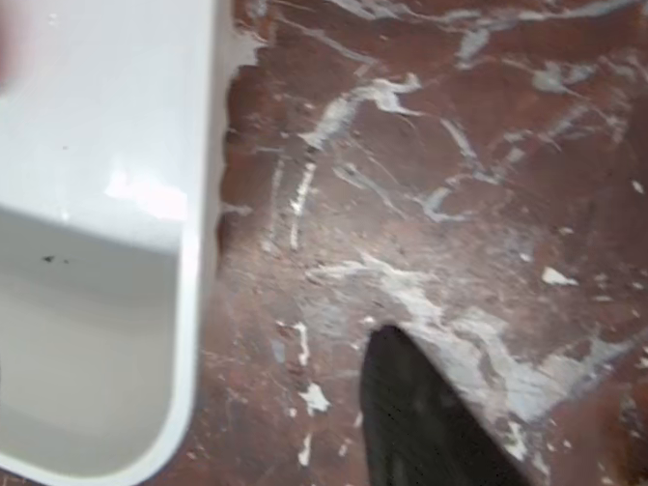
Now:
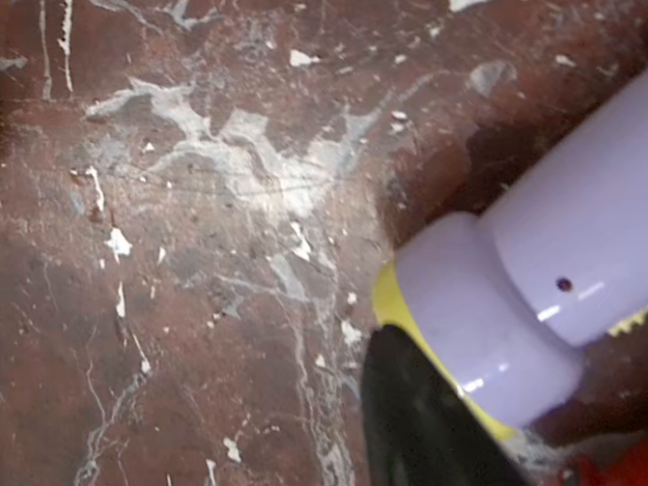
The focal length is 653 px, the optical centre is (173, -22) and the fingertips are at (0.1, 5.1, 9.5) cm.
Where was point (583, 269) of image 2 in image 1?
out of view
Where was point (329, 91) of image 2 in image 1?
[580, 313]
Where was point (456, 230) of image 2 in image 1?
out of view
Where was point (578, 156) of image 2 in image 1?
out of view
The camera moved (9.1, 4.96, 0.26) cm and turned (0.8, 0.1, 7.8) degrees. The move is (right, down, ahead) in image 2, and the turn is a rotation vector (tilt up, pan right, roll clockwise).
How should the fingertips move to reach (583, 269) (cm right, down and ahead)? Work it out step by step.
In image 1: out of view, so can't triangulate
Depth ≈ 15.1 cm
Right of the camera ≈ 9.5 cm
Down from the camera ≈ 6.3 cm
Offset = (right, down, depth) - fingertips = (9.5, 6.3, 15.1) - (0.1, 5.1, 9.5) = (9.4, 1.2, 5.6) cm
Between the fingers? no
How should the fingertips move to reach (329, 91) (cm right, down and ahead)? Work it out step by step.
In image 1: (580, 313)
Lens distortion: small
With the camera's turn undone = (580, 313) rotated by (-0.8, -0.1, -7.8) degrees = (624, 265)
Disparity in x = 624 - 329 = 295 px
Pixels from centre = 624 - 173 = 451 px
Depth = (focal length * move right - pixels from centre * move ahead) / disparity = (653 * 9.1 - 451 * 0.26) / 295 = (5942.3 - 117.26) / 295 = 5825.04 / 295 = 19.7 cm
Right of the camera ≈ 4.7 cm
Down from the camera ≈ 3.2 cm
Offset = (right, down, depth) - fingertips = (4.7, 3.2, 19.7) - (0.1, 5.1, 9.5) = (4.6, -1.9, 10.2) cm
Between the fingers? no
